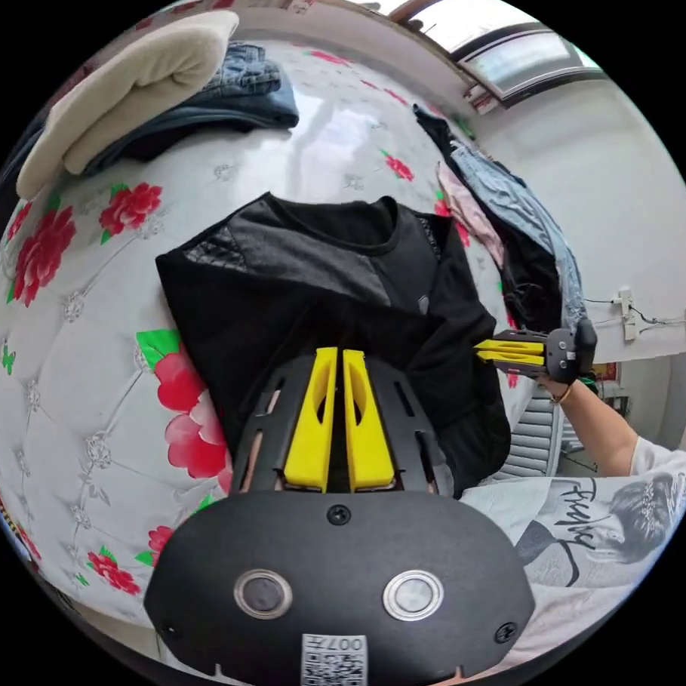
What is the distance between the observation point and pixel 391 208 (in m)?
0.290

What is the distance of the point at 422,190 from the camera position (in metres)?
0.379

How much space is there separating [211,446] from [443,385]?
0.279 metres

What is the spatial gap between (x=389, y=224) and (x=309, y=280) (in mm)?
168

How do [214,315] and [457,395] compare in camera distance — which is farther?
[457,395]

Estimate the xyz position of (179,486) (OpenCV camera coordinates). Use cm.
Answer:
(-15.3, 13.1, 13.2)

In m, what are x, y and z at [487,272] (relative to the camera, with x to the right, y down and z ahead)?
(0.393, -0.197, 0.484)

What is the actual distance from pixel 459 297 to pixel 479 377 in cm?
14.0

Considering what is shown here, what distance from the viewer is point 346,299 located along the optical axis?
0.689ft

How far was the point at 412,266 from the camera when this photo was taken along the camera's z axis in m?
0.290

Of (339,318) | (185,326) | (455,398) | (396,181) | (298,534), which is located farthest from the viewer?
(396,181)

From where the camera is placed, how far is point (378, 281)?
9.96 inches

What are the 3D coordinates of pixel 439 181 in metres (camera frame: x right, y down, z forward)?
(0.256, -0.432, 0.436)

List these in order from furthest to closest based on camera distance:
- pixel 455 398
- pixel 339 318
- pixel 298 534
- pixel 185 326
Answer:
pixel 455 398 → pixel 339 318 → pixel 185 326 → pixel 298 534

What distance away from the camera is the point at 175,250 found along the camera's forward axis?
14.4cm

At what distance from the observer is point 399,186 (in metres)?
0.339

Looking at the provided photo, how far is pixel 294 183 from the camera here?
231 mm

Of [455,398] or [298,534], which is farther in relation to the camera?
[455,398]

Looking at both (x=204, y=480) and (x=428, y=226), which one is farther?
(x=428, y=226)

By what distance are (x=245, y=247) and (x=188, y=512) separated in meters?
0.269

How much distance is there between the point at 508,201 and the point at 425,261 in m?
0.575

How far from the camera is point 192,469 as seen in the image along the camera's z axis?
0.468 ft

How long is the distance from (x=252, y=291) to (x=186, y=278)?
0.059 meters
